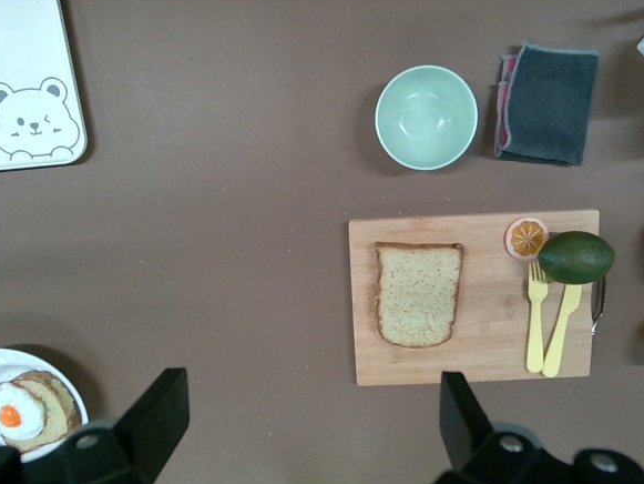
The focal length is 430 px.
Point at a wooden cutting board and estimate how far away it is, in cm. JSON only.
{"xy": [484, 348], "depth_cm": 59.7}
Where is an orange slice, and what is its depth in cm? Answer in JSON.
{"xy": [527, 234], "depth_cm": 56.0}
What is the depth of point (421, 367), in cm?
60.4
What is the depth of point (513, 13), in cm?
52.9
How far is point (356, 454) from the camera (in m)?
0.64
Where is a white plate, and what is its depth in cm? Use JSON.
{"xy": [7, 362], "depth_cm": 60.7}
